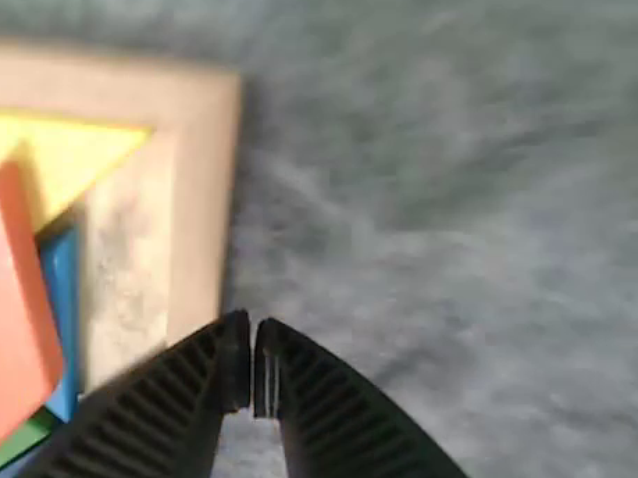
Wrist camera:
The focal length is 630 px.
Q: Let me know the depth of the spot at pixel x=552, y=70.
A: 11.5 cm
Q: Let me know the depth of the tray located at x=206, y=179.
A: 11.7 cm
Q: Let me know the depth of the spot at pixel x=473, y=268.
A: 13.6 cm
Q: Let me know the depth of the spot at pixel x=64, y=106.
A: 10.9 cm
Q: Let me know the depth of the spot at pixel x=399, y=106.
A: 11.8 cm
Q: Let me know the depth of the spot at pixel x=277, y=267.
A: 13.4 cm
